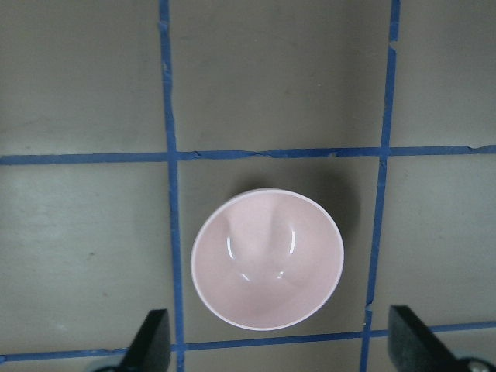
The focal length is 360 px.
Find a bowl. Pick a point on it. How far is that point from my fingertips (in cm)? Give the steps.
Where the fingertips would meet: at (276, 318), depth ≈ 16.0 cm
Bowl: at (267, 256), depth ≈ 39.6 cm
Ahead = object depth - fingertip depth = 39.6 - 16.0 = 23.6 cm
Right of the fingertips ≈ 0.6 cm
Down from the fingertips ≈ 2.0 cm
Total distance = √(ahead² + right² + down²) = √(23.6² + 0.6² + 2.0²) = 23.7 cm
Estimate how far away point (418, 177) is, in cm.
39.2
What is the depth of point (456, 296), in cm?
43.9
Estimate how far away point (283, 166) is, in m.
0.37
